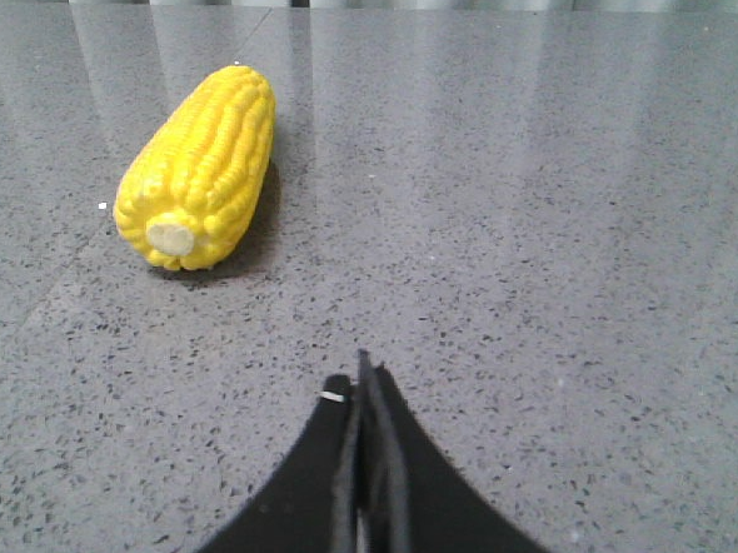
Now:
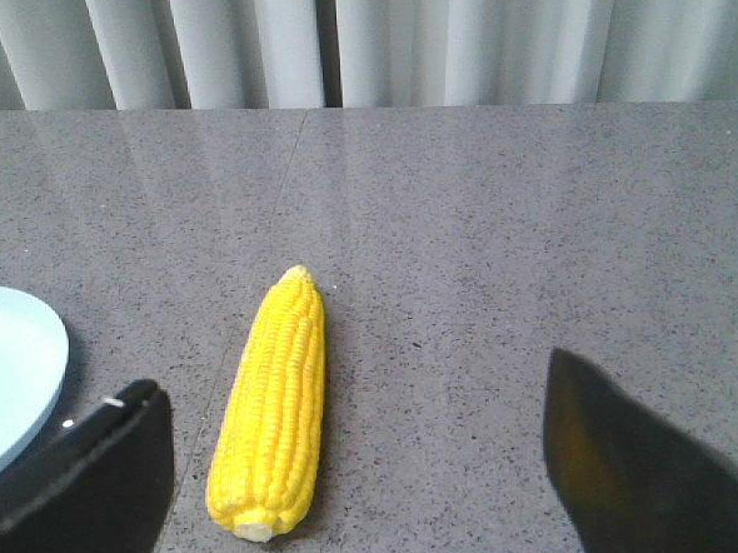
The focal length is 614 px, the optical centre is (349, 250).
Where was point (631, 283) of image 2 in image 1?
[613, 113]
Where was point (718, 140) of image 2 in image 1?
[696, 34]
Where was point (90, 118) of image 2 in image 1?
[38, 6]
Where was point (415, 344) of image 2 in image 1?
[378, 149]
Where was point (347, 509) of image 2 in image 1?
[289, 257]
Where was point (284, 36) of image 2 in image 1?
out of view
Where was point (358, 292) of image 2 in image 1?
[316, 115]
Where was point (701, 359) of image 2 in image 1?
[692, 160]
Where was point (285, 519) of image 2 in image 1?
[211, 229]
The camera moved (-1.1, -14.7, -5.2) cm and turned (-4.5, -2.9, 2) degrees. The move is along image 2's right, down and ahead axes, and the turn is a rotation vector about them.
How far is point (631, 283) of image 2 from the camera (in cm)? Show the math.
In image 1: (613, 113)
Lens distortion: small
With the camera's turn undone = (613, 113) rotated by (4.5, 2.9, -2) degrees = (651, 47)
Disparity in y = 47 − 283 = -236 px
Pixels from centre = 47 − 250 = -203 px
Depth = (focal length × move down − pixels from centre × move ahead) / disparity = (614 × (-14.7) − (-203) × (-5.2)) / (-236) = (-9025.8 − 1055.6) / (-236) = -10081.4 / (-236) = 42.7 cm
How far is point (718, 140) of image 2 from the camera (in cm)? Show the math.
In image 1: (696, 34)
Lens distortion: small
With the camera's turn undone = (696, 34) rotated by (4.5, 2.9, -2) degrees = (742, -43)
Disparity in y = -43 − 140 = -183 px
Pixels from centre = -43 − 250 = -293 px
Depth = (focal length × move down − pixels from centre × move ahead) / disparity = (614 × (-14.7) − (-293) × (-5.2)) / (-183) = (-9025.8 − 1523.6) / (-183) = -10549.4 / (-183) = 57.6 cm
